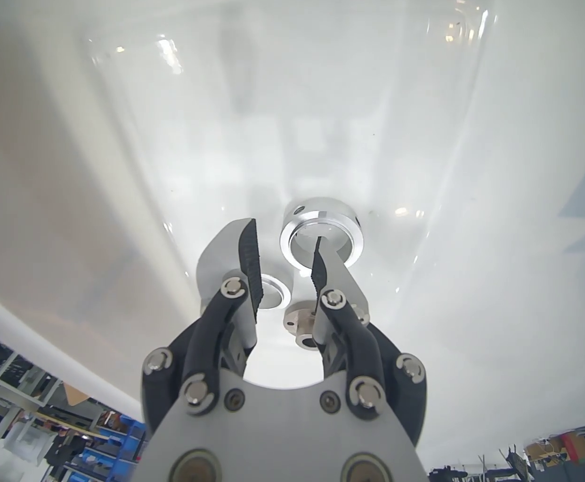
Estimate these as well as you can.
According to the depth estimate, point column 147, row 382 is 0.2 feet from the camera.
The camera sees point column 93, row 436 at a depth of 8.2 feet.
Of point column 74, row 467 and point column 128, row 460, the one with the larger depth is point column 128, row 460.
